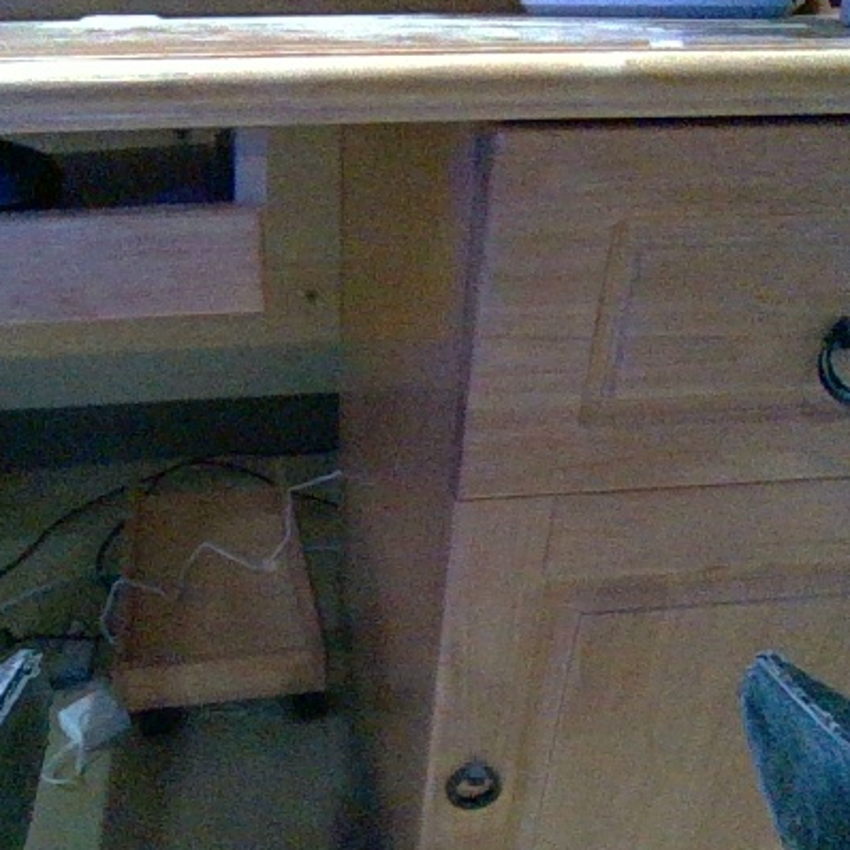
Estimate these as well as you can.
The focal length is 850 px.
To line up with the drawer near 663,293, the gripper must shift right.
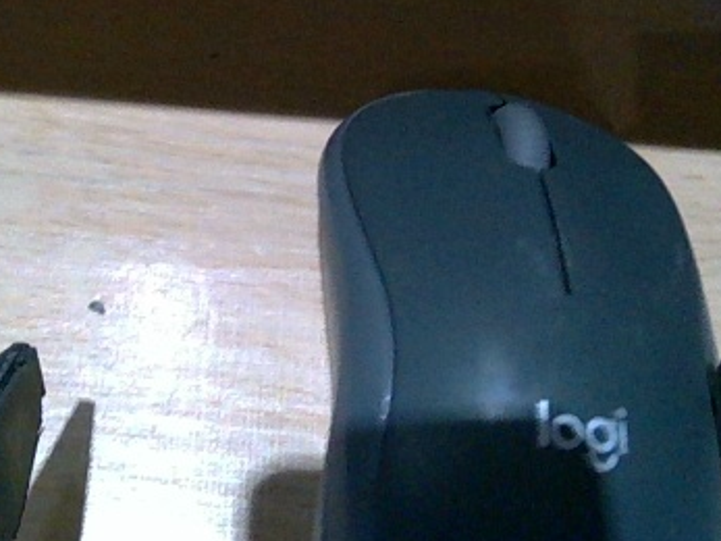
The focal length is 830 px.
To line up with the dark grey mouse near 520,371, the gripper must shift right.
